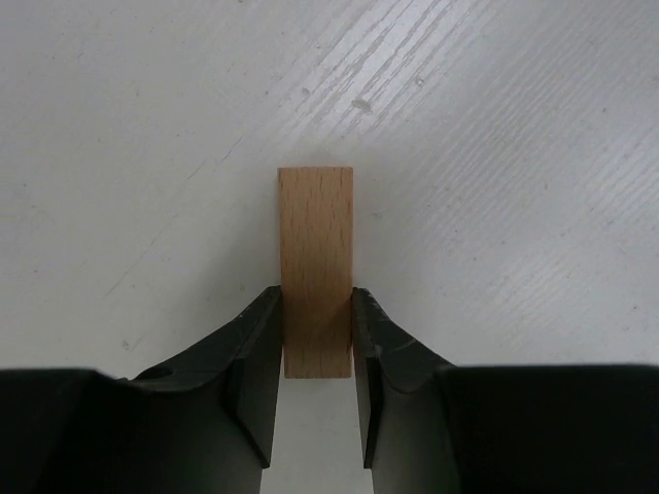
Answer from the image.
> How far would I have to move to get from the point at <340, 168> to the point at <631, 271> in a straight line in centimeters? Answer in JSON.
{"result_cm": 11.3}
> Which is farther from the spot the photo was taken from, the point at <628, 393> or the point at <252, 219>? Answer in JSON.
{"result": "point at <252, 219>"}
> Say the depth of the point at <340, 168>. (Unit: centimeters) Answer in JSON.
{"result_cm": 13.3}
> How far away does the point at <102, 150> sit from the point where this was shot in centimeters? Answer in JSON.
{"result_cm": 14.0}
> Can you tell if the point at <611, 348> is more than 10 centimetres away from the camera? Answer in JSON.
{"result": true}
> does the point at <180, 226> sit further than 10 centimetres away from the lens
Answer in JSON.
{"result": true}
